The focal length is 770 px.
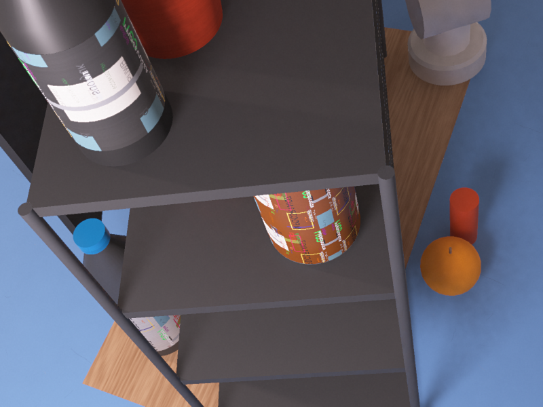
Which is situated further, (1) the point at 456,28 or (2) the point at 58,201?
(1) the point at 456,28

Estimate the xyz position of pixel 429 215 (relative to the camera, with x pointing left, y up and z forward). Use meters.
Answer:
(-0.179, -0.013, 0.875)

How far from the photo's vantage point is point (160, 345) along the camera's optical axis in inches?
32.41

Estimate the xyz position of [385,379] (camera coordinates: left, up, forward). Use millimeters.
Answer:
(-114, -176, 774)

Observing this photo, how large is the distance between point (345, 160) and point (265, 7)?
0.428 feet

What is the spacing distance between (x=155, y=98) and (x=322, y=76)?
9.6 centimetres

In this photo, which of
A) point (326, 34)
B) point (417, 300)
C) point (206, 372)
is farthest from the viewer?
point (417, 300)

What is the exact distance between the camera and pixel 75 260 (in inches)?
18.82

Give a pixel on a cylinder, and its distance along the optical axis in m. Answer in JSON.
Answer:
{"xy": [464, 214], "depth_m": 0.789}

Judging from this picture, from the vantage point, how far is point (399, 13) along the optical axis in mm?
1050

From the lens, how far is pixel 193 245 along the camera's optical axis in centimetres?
56.4

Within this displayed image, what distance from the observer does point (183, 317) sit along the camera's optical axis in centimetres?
69.5

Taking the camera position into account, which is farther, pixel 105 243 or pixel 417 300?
pixel 417 300

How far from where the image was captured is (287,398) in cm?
78.3

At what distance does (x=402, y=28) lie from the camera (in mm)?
1034

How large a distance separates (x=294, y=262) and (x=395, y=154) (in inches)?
16.61

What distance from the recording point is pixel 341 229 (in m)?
0.509

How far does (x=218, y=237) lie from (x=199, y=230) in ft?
0.054
